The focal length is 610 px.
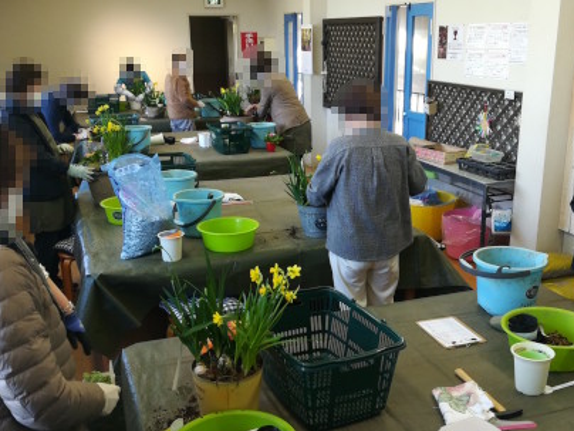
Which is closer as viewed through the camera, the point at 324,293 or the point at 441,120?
the point at 324,293

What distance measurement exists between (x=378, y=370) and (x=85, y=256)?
67.7 inches

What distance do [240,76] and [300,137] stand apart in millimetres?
2141

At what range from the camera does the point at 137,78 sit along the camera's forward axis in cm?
851

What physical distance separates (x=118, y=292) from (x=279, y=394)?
1.22 m

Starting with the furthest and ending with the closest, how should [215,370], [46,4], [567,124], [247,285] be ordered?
[46,4]
[567,124]
[247,285]
[215,370]

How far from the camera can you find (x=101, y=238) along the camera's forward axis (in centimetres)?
293

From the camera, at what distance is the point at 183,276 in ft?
8.37

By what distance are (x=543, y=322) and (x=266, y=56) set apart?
4.14 metres

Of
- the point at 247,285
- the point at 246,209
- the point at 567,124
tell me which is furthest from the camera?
the point at 567,124

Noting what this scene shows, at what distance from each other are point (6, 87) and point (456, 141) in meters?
3.82

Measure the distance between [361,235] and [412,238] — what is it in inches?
14.0

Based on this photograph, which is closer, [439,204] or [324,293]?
[324,293]

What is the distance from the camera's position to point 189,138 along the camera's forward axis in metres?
5.46

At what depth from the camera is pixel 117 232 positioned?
3.01 meters

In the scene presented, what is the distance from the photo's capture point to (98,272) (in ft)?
8.27

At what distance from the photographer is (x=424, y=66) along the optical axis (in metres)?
6.03

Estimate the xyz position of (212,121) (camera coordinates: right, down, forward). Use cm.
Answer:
(-78, -98, 648)

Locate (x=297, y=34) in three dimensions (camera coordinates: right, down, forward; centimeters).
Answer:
(17, -285, 971)

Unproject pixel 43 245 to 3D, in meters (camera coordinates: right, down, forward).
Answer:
(-1.40, 0.17, 3.57)

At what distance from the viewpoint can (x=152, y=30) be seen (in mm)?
10370

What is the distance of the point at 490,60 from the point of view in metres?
4.94

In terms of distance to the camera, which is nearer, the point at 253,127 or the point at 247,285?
the point at 247,285
